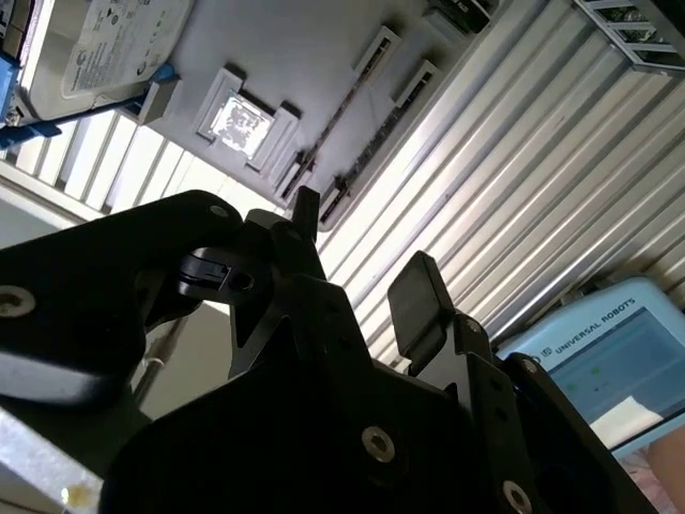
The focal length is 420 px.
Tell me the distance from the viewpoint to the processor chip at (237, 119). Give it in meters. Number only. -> 0.311
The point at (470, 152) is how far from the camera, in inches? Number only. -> 13.3
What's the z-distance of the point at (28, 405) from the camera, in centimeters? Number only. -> 6.0
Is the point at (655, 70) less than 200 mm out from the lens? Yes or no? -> No.
